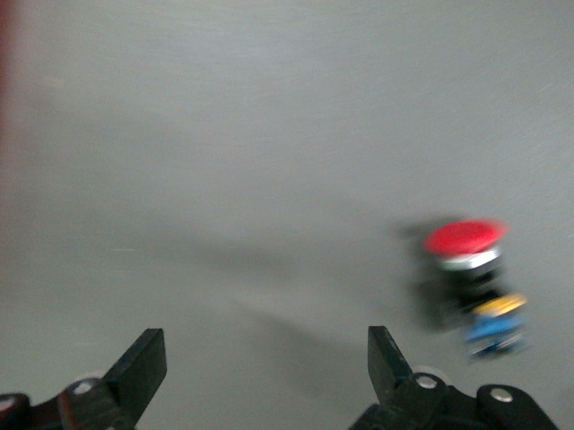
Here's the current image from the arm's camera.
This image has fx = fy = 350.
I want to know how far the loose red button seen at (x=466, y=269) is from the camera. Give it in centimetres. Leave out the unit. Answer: 19.5
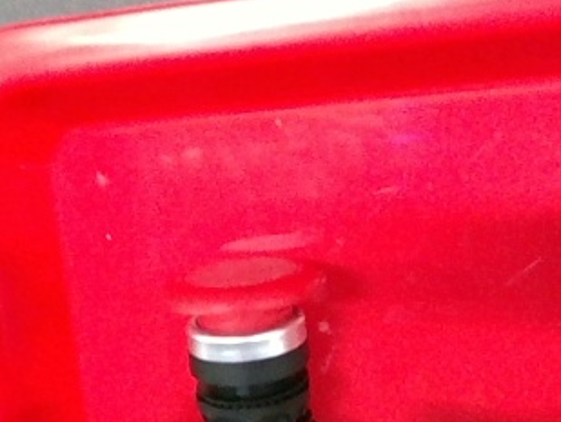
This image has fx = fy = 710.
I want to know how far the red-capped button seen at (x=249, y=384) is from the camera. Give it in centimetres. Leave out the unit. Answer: 16.7
